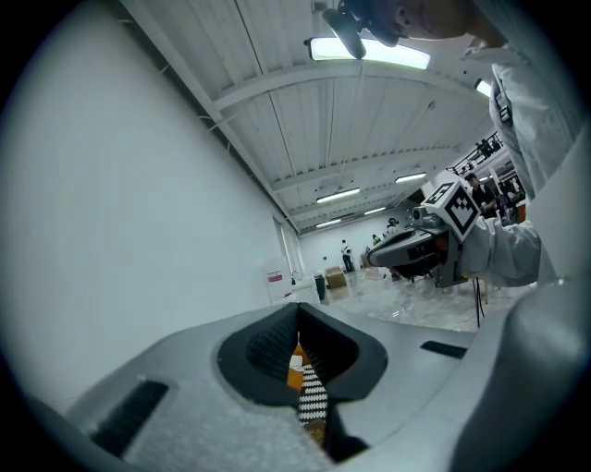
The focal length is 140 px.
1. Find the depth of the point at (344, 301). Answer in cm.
303.4 centimeters
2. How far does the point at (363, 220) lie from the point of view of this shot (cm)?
520.5 centimeters
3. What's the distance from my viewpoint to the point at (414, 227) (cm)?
21.5 centimeters
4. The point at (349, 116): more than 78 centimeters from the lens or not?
yes
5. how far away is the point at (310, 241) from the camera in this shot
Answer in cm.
527.3 centimeters
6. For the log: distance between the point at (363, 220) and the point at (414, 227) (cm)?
561.4 centimeters
